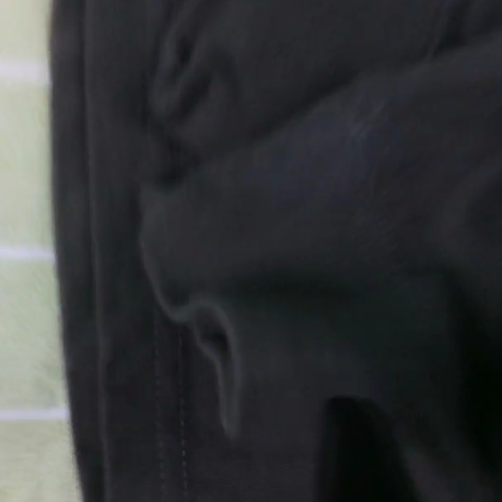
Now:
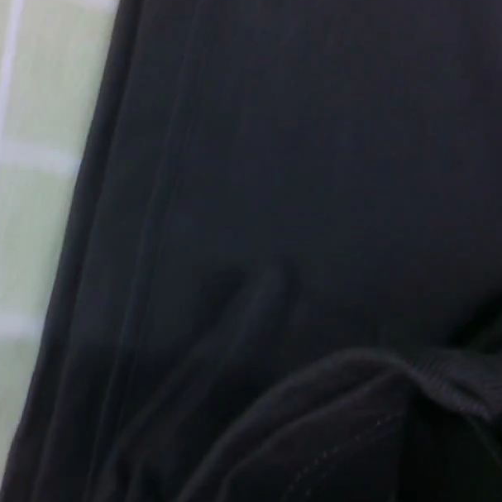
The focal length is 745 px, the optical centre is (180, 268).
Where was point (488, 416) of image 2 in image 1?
on the gripper
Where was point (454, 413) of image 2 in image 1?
on the gripper
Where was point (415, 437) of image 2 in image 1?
on the gripper
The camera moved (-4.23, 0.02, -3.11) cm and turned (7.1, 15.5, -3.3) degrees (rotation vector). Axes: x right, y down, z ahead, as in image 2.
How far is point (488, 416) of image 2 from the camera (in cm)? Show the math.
In image 1: it moves with the camera, so can't triangulate
Depth ≈ 10.6 cm
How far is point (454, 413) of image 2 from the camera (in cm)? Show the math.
In image 1: it moves with the camera, so can't triangulate
Depth ≈ 10.6 cm
